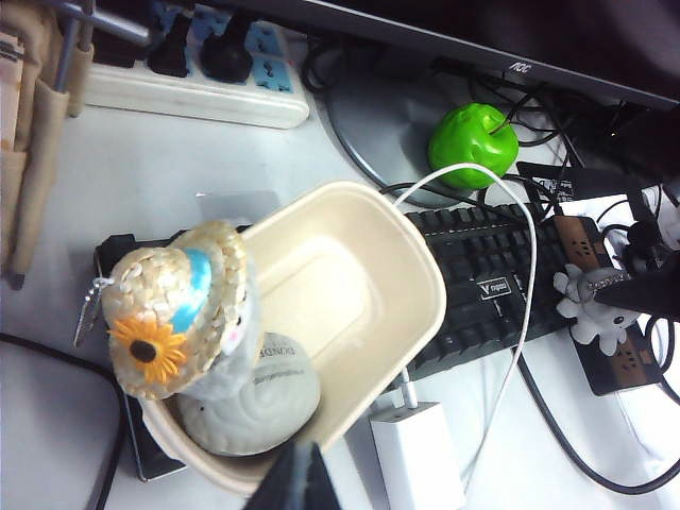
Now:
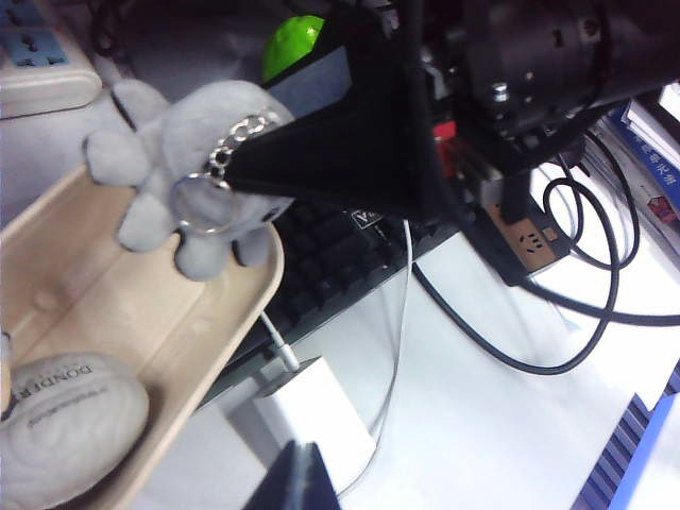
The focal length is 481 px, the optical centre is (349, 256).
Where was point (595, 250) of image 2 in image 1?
[677, 386]
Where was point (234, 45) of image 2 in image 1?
[410, 110]
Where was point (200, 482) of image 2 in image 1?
hidden
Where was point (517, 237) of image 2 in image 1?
[616, 351]
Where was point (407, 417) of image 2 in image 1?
[486, 485]
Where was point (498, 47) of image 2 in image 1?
out of view
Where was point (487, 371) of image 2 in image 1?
[562, 468]
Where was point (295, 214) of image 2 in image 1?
hidden
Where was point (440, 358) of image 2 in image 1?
[523, 441]
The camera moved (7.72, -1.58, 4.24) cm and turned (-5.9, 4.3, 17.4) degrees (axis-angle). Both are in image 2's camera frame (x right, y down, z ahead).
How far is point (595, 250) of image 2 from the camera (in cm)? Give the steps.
In image 1: (677, 386)
Lens distortion: small
Corrected for the turn = (677, 386) rotated by (5.9, -4.3, -17.4) degrees = (639, 238)
Disparity in x = 639 − 595 = 44 px
Pixels from centre = 639 − 349 = 290 px
Depth = (focal length × move right − pixels from centre × move ahead) / disparity = (481 × 7.72 − 290 × 4.24) / 44 = (3713.32 − 1229.6) / 44 = 2483.72 / 44 = 56.4 cm
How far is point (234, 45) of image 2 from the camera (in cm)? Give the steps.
In image 1: (410, 110)
Lens distortion: small
Corrected for the turn = (410, 110) rotated by (5.9, -4.3, -17.4) degrees = (320, 49)
Disparity in x = 320 − 234 = 86 px
Pixels from centre = 320 − 349 = -29 px
Depth = (focal length × move right − pixels from centre × move ahead) / disparity = (481 × 7.72 − (-29) × 4.24) / 86 = (3713.32 − (-122.96)) / 86 = 3836.28 / 86 = 44.6 cm
